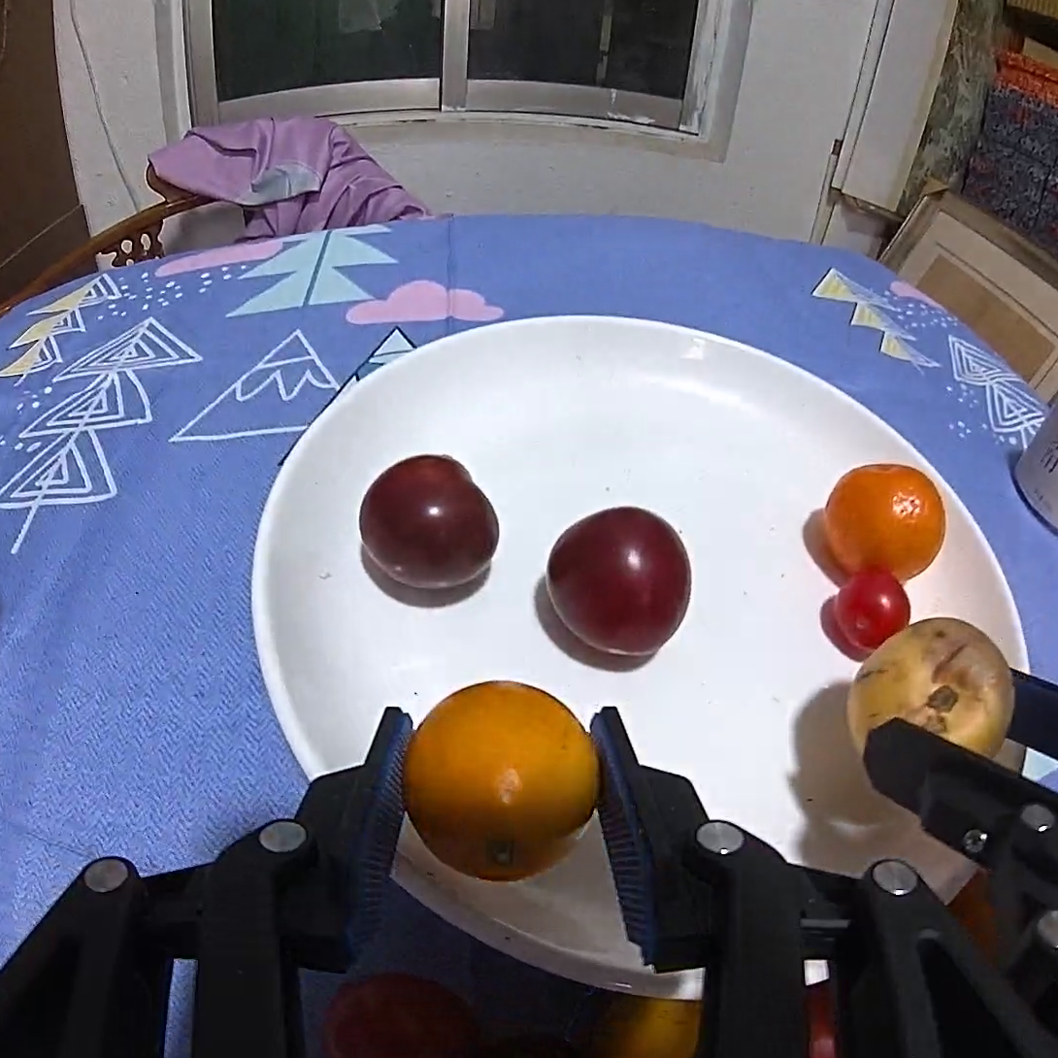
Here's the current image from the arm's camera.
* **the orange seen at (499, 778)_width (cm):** 3.4
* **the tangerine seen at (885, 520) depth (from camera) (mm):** 167
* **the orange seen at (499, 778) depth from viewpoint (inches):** 3.8
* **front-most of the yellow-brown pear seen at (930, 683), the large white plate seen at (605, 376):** yellow-brown pear
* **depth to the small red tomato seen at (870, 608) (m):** 0.162
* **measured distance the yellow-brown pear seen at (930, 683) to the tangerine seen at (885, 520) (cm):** 7.6
